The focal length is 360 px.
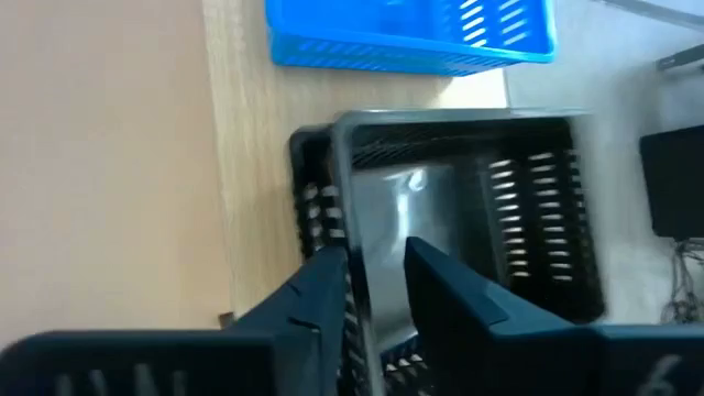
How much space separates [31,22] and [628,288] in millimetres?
2468

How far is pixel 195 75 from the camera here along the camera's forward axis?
11.85 inches

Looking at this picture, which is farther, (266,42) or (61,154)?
(61,154)

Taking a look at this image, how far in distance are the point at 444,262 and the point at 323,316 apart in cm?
3.8

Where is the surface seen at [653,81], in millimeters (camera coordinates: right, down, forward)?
(1883, -736, 2230)

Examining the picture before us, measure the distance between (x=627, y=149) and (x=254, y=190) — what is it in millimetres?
2489

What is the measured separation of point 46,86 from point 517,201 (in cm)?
33.3

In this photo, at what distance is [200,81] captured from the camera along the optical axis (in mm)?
302

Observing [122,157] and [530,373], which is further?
[122,157]

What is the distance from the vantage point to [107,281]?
0.863 feet

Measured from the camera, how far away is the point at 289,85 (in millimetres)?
187

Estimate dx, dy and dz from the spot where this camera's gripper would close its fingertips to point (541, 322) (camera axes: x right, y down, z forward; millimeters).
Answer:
(22, 3, -48)

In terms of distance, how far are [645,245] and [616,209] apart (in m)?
0.318

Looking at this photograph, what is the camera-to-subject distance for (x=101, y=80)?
272 millimetres

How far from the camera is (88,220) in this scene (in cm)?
26.1

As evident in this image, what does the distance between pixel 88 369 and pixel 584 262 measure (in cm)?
21.2

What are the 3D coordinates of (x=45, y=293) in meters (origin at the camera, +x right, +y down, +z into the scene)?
(-0.212, 0.065, 0.248)

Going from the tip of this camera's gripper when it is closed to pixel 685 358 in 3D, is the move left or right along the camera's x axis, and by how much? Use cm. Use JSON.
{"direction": "right", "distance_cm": 2.4}

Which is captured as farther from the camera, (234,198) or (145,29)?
(145,29)

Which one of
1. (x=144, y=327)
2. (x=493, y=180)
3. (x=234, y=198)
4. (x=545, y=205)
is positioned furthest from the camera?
(x=144, y=327)

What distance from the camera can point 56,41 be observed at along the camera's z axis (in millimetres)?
262

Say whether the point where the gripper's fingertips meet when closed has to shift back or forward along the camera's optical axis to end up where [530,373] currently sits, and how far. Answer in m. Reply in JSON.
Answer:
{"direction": "back", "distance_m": 0.059}

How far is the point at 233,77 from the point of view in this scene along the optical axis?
174 millimetres

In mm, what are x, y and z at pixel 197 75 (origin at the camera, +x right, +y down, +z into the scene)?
(-130, -105, 302)

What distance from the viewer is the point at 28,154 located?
0.250 meters

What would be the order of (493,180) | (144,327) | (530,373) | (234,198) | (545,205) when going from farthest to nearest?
(144,327) → (493,180) → (545,205) → (234,198) → (530,373)

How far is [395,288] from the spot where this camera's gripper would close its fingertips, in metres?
0.100
